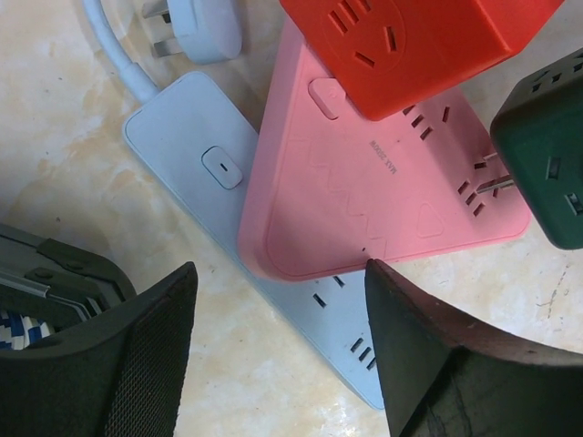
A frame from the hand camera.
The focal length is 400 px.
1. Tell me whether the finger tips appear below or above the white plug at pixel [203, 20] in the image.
The finger tips appear below the white plug at pixel [203, 20] in the image.
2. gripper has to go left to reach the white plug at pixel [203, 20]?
Yes
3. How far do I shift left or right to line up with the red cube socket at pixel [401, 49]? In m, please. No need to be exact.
To be in line with the red cube socket at pixel [401, 49], the fingertips should slide 0.03 metres right.
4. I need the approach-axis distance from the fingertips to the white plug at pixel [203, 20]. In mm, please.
The forward distance from the fingertips along the approach axis to the white plug at pixel [203, 20] is 71 millimetres.
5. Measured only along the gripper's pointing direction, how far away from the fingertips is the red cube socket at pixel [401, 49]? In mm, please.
Ignoring sideways offset, the red cube socket at pixel [401, 49] is ahead of the fingertips along the gripper's pointing direction by 31 millimetres.
